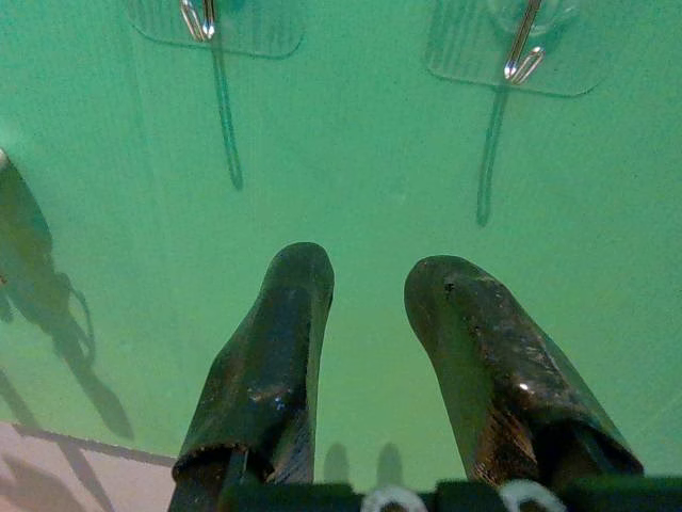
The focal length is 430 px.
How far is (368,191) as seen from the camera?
159mm

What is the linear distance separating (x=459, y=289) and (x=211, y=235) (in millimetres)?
128

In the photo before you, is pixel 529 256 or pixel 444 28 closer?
pixel 444 28

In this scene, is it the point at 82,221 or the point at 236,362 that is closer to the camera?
the point at 236,362

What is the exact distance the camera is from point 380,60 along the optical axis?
0.132 meters

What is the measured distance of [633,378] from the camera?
7.84 inches

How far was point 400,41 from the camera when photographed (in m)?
0.128

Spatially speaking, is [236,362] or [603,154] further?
[603,154]

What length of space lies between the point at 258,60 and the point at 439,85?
0.187ft

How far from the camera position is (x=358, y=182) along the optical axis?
157 mm

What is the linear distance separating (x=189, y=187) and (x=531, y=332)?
0.137m

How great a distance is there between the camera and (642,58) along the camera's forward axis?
12.2cm

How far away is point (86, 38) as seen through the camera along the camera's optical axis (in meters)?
0.138

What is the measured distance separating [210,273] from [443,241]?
0.333 feet

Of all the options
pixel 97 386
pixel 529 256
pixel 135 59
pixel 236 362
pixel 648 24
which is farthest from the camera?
pixel 97 386

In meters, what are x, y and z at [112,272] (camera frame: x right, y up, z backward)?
(-0.105, -0.011, -0.200)

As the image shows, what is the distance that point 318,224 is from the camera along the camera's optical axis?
0.170 m

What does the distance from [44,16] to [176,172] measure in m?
0.059

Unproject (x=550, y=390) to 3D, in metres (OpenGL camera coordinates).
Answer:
(0.028, -0.019, -0.058)

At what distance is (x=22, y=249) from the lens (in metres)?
0.198

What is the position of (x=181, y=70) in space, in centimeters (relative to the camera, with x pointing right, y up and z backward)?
(-5.1, 5.8, -14.0)

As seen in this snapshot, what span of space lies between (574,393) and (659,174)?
11.8 cm

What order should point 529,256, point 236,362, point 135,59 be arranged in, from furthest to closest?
point 529,256 > point 135,59 > point 236,362
